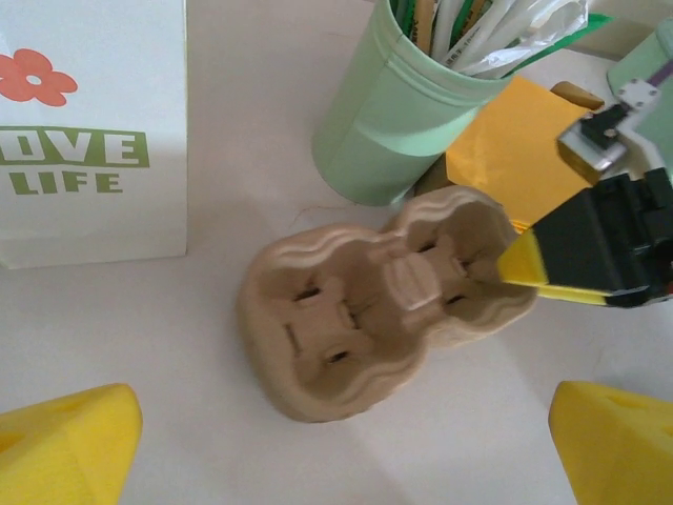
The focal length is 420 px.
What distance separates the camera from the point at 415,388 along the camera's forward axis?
322mm

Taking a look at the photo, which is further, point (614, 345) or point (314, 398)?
point (614, 345)

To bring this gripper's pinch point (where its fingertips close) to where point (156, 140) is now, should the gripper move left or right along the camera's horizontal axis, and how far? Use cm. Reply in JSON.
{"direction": "left", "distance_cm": 8.2}

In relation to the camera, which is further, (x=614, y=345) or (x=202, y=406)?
(x=614, y=345)

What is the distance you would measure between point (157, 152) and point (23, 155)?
0.053 metres

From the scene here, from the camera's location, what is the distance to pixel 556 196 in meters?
0.411

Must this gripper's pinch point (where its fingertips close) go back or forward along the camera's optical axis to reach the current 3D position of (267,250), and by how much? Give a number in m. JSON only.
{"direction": "forward", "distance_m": 0.150}

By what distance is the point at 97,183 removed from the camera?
7.86 inches

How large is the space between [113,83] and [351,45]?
0.363 m

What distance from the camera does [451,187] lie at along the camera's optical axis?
11.74 inches

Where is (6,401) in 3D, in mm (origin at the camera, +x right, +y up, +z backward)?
(-190, -86, -236)

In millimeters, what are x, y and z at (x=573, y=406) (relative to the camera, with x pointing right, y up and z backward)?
(50, -33, -86)

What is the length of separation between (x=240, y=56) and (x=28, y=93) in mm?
283

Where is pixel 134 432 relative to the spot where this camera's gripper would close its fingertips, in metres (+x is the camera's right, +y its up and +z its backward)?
(-0.048, -0.007, 0.000)

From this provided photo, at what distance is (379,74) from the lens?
0.268 meters

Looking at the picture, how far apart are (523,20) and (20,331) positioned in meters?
0.352

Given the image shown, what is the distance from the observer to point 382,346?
262mm

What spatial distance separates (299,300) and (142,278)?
0.112 metres

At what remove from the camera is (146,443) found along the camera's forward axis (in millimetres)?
250

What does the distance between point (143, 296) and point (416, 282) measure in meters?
0.185

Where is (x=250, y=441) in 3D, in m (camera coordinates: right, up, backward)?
(-0.057, -0.124, -0.269)

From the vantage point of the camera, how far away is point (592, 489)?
0.081m

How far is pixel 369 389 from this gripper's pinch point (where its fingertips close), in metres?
0.140

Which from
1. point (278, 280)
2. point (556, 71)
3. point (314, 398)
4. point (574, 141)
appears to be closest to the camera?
point (314, 398)

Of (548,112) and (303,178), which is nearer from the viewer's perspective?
(303,178)

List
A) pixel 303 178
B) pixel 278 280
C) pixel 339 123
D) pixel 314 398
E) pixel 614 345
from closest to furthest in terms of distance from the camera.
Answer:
pixel 314 398 < pixel 278 280 < pixel 339 123 < pixel 303 178 < pixel 614 345

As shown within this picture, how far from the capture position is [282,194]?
0.351m
